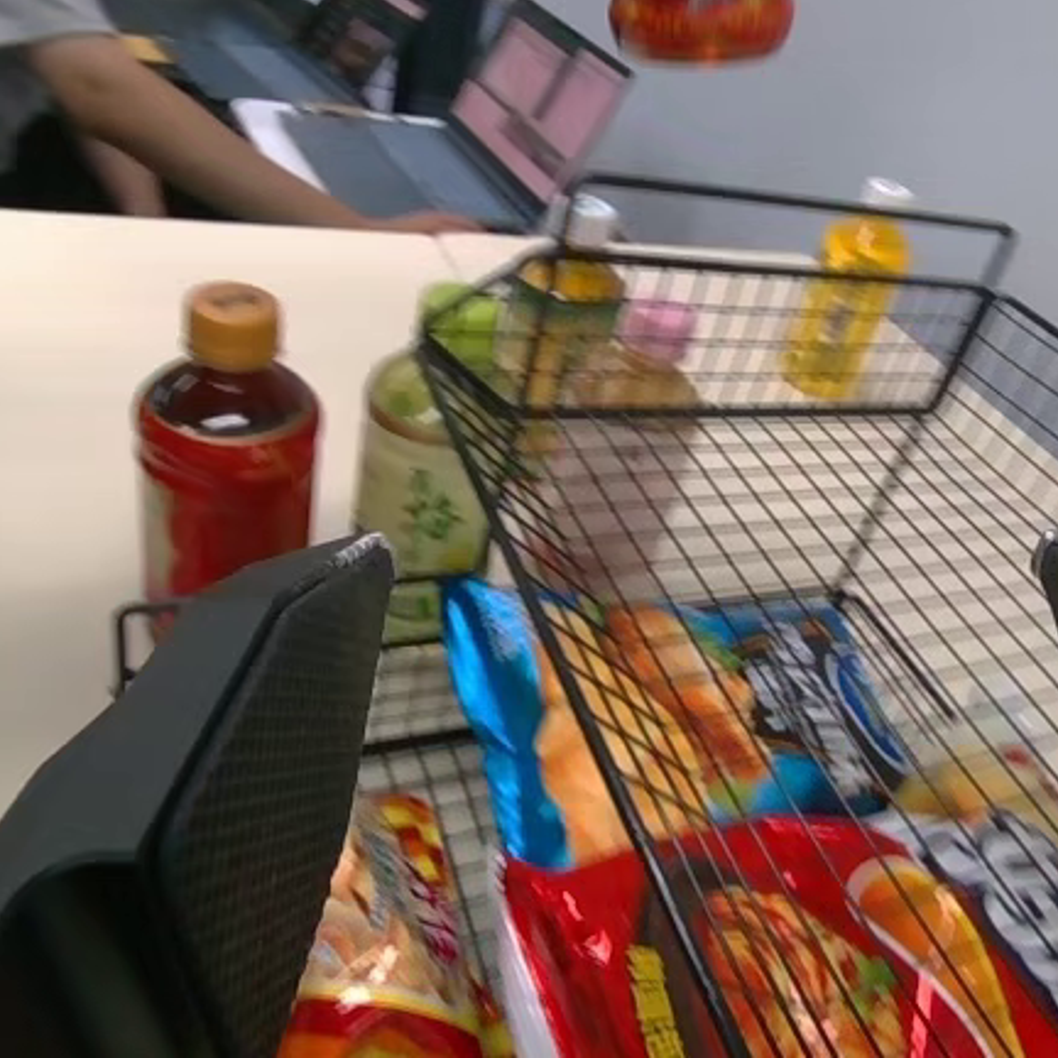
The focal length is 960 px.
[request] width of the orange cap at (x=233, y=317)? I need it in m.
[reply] 0.027 m
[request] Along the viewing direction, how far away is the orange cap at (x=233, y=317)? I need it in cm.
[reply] 29.8 cm
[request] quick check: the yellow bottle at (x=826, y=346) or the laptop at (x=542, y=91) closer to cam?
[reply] The yellow bottle
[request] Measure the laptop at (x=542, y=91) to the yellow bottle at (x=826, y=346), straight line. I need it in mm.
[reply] 687 mm
